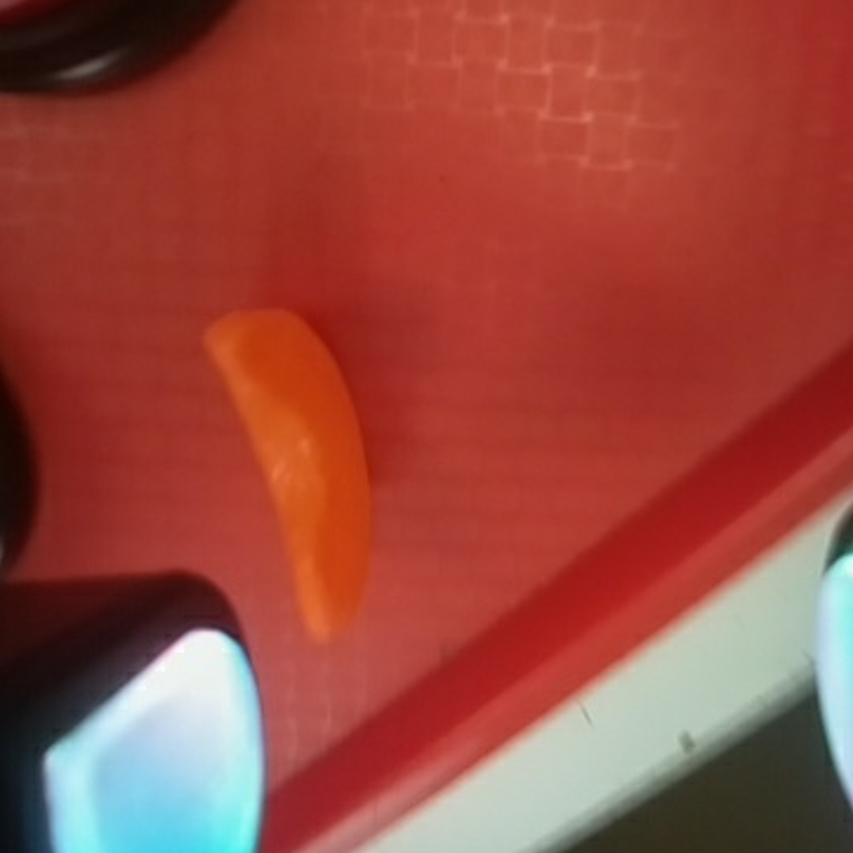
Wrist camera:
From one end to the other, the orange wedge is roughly 0.057 meters.
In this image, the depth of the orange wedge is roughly 0.135 meters.
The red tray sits 0.154 meters from the camera.
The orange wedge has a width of 0.018 meters.
